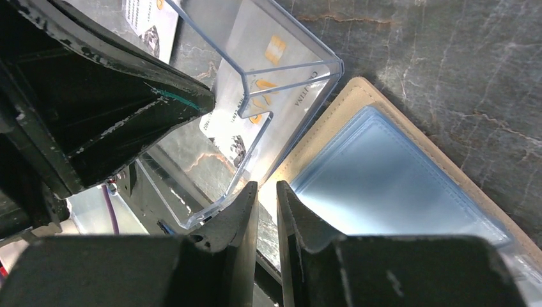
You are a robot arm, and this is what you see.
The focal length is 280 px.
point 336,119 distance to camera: 5.1 inches.
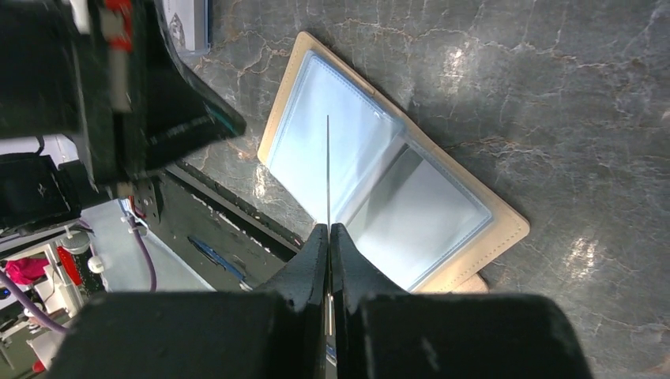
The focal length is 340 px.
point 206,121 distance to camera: 8.2 inches.
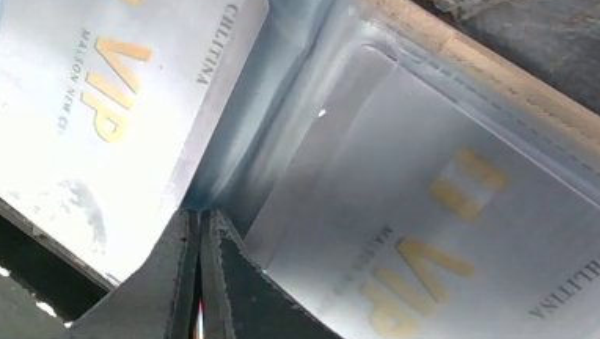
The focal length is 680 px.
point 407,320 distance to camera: 5.1 inches.
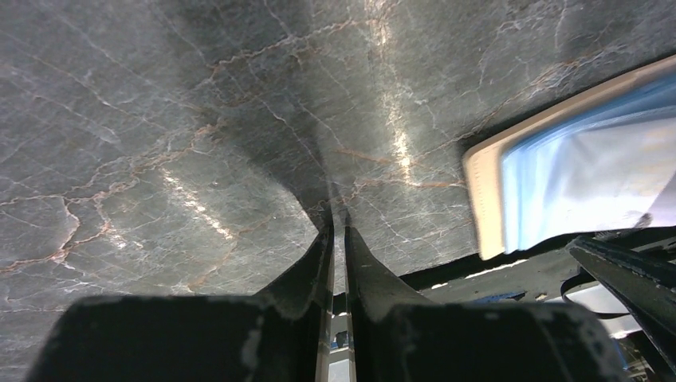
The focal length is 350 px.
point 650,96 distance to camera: 4.4 inches.
